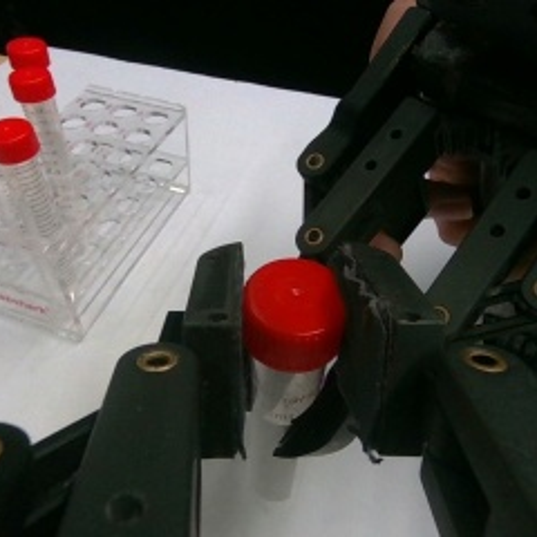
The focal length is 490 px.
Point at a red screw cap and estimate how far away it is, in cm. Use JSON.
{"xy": [10, 139], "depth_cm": 20.2}
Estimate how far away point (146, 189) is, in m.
0.37
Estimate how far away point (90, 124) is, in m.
0.32
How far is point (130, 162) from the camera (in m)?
0.29
